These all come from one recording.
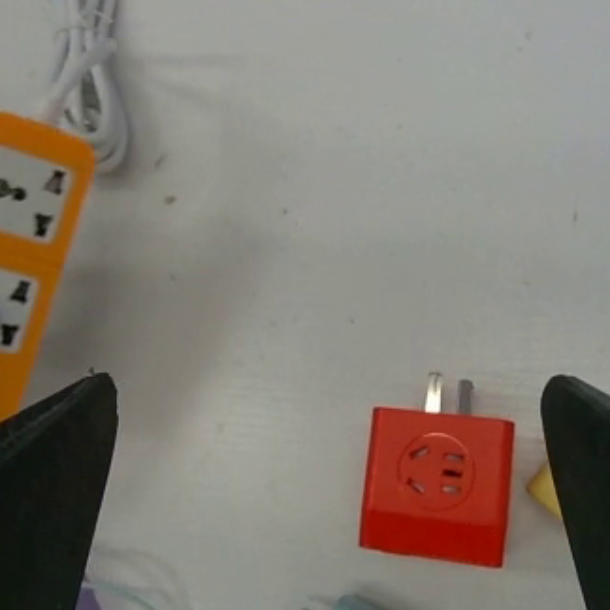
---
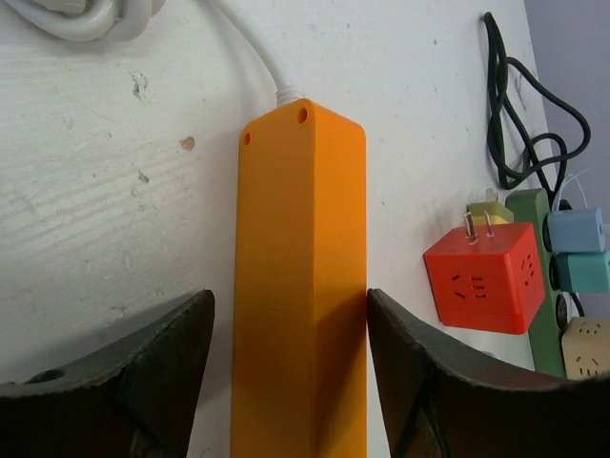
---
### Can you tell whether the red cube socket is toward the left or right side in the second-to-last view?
right

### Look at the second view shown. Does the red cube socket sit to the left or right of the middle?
right

